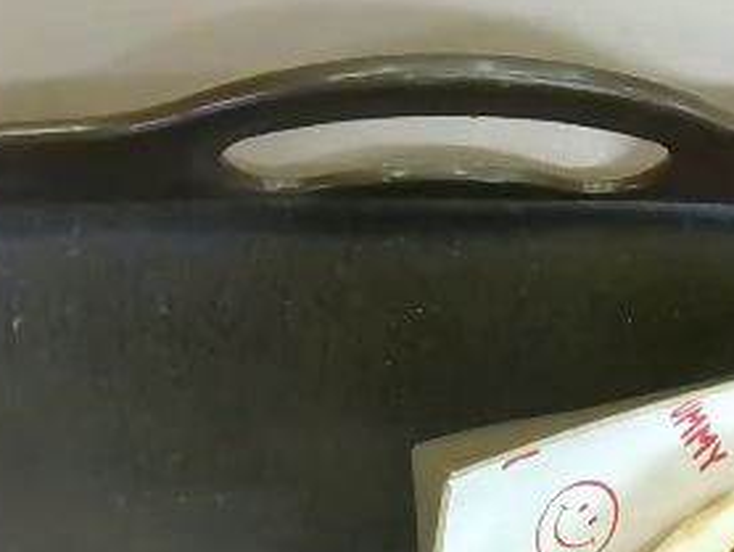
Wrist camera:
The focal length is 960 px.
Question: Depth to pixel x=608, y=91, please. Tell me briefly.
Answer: Maybe 15.0 centimeters.

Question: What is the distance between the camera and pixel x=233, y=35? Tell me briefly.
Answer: Looks like 18.2 centimeters.

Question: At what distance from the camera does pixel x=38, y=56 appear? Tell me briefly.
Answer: About 18.1 centimeters from the camera.

